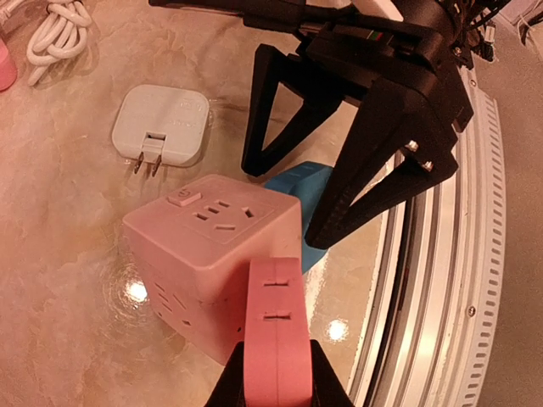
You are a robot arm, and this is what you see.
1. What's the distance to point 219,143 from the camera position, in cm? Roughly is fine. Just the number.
22
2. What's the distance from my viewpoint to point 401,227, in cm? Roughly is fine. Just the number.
24
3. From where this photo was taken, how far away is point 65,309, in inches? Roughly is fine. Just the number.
6
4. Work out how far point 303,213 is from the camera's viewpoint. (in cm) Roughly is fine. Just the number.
15
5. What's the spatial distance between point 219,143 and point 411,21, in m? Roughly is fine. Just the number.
0.15
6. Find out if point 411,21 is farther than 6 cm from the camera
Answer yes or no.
yes
